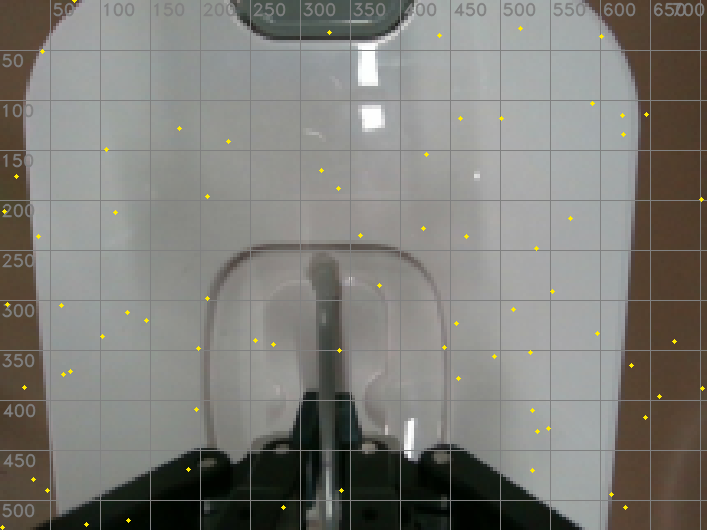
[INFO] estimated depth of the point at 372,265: 16.3 cm
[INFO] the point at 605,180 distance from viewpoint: 15.1 cm
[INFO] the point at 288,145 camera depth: 15.4 cm
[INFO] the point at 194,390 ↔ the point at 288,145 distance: 10.4 cm
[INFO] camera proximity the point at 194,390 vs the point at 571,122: The point at 571,122
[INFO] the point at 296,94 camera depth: 15.1 cm
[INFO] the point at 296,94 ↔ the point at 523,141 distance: 8.2 cm
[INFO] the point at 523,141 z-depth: 15.0 cm
